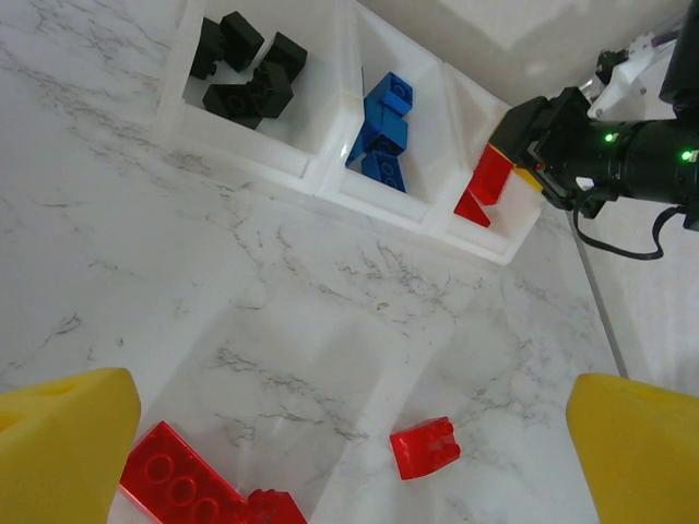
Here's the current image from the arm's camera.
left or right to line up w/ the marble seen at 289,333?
From what I can see, left.
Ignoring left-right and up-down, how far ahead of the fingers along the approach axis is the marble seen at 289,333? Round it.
The marble seen at 289,333 is 0.17 meters ahead.
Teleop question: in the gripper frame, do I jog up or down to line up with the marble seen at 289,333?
Move down.
